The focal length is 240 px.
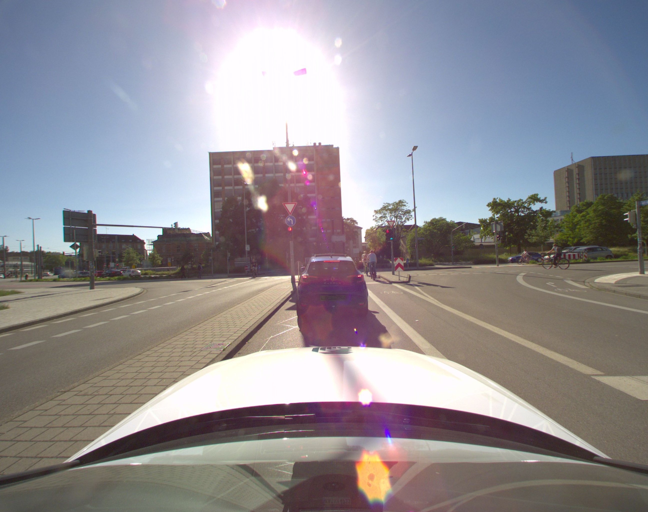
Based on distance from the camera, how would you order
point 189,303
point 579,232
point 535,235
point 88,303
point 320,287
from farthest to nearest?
1. point 579,232
2. point 535,235
3. point 88,303
4. point 189,303
5. point 320,287

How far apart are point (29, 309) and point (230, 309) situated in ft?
33.8

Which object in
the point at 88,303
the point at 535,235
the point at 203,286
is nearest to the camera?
the point at 88,303

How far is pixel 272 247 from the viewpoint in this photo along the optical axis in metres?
51.1

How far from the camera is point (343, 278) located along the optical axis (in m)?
5.75

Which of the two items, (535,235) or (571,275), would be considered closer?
(571,275)

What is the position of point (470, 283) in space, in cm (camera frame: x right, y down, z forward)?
(707, 142, 1208)

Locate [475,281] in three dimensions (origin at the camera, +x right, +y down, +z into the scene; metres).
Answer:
(7.76, 1.38, 12.81)

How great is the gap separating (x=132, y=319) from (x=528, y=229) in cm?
5318

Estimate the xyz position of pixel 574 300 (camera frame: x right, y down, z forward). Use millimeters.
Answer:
(7590, 1409, 7473)

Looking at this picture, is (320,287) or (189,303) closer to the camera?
(320,287)

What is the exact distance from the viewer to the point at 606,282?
1018 cm

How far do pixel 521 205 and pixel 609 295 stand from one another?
48626 mm

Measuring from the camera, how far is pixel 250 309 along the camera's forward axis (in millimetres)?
6672

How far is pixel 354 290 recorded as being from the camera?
577 cm

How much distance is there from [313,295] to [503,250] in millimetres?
64305

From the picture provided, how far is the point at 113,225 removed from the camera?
2077 cm

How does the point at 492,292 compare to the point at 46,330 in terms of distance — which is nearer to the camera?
the point at 46,330

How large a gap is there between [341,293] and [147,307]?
7452 mm

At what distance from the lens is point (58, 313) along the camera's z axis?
8073 mm

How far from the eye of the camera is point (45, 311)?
8.78 m

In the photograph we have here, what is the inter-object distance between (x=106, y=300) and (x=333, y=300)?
11428 mm

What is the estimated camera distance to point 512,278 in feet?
42.9
